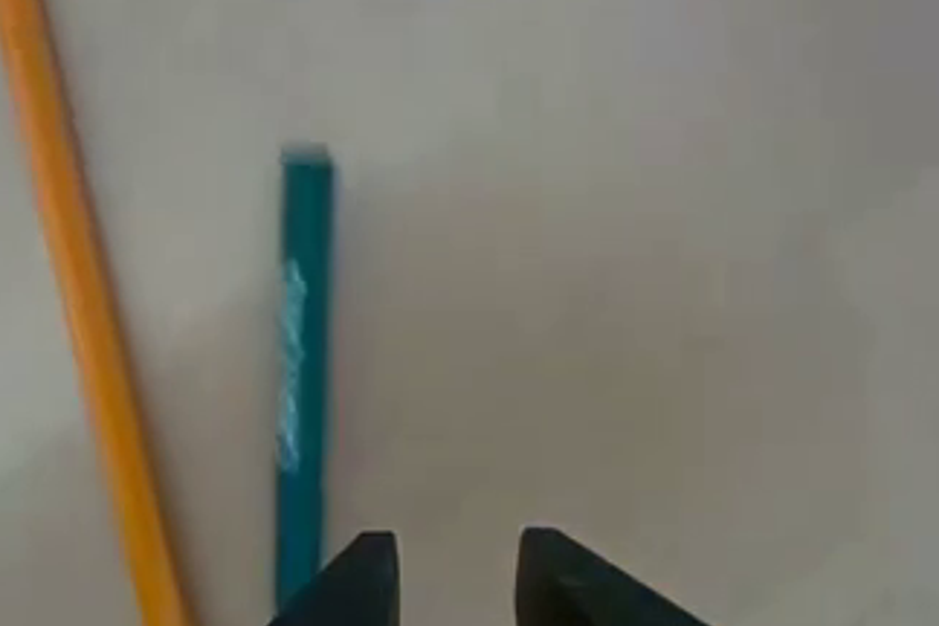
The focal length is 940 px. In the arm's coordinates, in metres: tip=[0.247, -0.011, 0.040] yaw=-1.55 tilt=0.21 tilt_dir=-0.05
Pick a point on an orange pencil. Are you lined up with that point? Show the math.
Orange pencil: pixel (82, 297)
Where the gripper would land: (420, 488)
Error right in the picture ≈ -0.055 m
Error up in the picture ≈ 0.032 m
Picture right, in the arm's axes = (cos(yaw), sin(yaw)) = (cos(-1.55), sin(-1.55)) = (0.021, -1.000)
Picture up, in the arm's axes = (-sin(yaw), cos(yaw)) = (1.000, 0.021)
Move = error right × picture right + error up × picture up = -0.055 × (0.021, -1.000) + 0.032 × (1.000, 0.021) = (0.031, 0.056) m
Goal = tip + move = (0.247, -0.011) + (0.031, 0.056) = (0.278, 0.045) m
Distance to move = √(0.031² + 0.056²) = 0.064 m
Lined up (within 0.02 m)? 0.064 ≥ 0.02, so no
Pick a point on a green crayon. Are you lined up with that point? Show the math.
Green crayon: pixel (302, 381)
Where the gripper would land: (420, 488)
Error right in the picture ≈ -0.020 m
Error up in the picture ≈ 0.018 m
Picture right, in the arm's axes = (cos(yaw), sin(yaw)) = (cos(-1.55), sin(-1.55)) = (0.021, -1.000)
Picture up, in the arm's axes = (-sin(yaw), cos(yaw)) = (1.000, 0.021)
Move = error right × picture right + error up × picture up = -0.020 × (0.021, -1.000) + 0.018 × (1.000, 0.021) = (0.018, 0.020) m
Goal = tip + move = (0.247, -0.011) + (0.018, 0.020) = (0.265, 0.009) m
Distance to move = √(0.018² + 0.020²) = 0.027 m
Lined up (within 0.02 m)? 0.027 ≥ 0.02, so no
